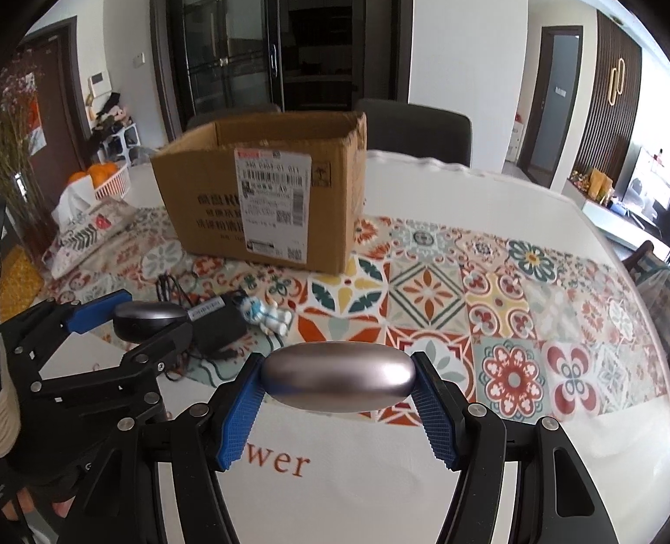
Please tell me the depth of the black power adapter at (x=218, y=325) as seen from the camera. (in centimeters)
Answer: 22.5 centimeters
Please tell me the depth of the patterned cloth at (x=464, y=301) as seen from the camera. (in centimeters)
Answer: 27.8 centimeters
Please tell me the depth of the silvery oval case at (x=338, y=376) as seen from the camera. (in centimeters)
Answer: 9.0 centimeters
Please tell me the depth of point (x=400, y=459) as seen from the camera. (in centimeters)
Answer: 16.6 centimeters
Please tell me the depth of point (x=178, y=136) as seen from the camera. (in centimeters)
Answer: 150.0 centimeters
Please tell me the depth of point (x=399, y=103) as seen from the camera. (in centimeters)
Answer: 69.3 centimeters
